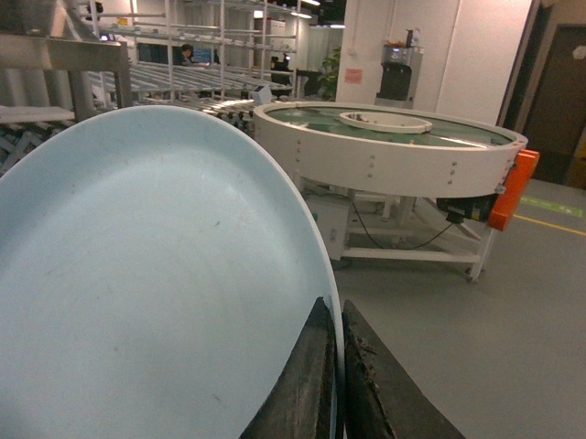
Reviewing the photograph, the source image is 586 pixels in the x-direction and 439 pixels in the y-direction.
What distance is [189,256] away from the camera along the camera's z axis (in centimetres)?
13.2

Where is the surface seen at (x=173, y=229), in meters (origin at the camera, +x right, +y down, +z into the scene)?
(-0.046, 0.000, 0.137)

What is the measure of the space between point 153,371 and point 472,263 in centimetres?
228.1

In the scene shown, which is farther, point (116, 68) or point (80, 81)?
point (80, 81)

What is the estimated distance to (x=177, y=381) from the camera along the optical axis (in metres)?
0.119

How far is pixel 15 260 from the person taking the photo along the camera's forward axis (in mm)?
151

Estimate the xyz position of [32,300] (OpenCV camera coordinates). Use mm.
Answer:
(-105, 29, 145)

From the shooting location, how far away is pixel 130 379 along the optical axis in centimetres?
12.5

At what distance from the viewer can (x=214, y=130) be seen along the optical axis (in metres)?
0.126

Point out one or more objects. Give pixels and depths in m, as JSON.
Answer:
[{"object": "pale blue tray", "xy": [156, 293], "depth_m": 0.132}]

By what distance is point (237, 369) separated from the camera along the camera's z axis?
10.7 cm

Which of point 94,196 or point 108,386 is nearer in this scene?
point 108,386

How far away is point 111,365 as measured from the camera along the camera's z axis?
129 millimetres

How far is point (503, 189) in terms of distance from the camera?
70.98 inches

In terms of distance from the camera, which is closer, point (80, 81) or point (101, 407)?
point (101, 407)

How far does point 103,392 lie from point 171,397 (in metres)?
0.028

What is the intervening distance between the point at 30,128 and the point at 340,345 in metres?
2.030
